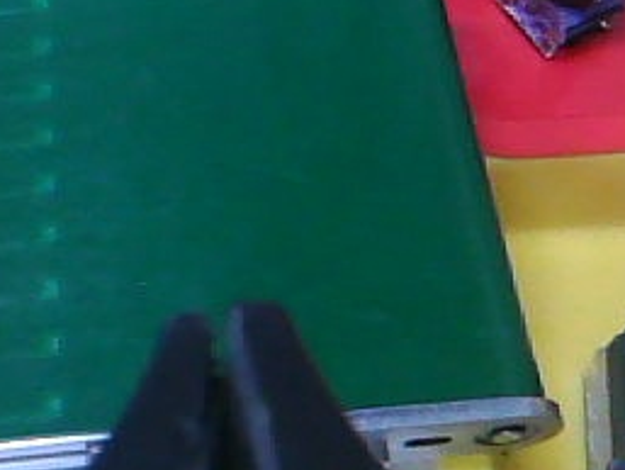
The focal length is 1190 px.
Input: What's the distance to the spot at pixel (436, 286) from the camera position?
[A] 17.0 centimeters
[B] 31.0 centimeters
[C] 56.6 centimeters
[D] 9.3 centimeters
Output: B
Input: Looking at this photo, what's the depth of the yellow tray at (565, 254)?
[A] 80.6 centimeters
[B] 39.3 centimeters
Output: B
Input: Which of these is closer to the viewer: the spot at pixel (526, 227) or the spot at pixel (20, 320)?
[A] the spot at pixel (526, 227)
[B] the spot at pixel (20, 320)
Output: B
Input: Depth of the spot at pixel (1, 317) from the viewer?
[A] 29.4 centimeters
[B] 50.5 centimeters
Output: A
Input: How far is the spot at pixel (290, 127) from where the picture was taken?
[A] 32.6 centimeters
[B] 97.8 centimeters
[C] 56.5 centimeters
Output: A
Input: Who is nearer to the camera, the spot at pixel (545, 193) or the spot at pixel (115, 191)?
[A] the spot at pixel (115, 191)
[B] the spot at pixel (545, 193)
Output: A
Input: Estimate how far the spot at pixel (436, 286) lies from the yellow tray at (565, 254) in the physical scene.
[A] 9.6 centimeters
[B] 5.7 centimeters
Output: A
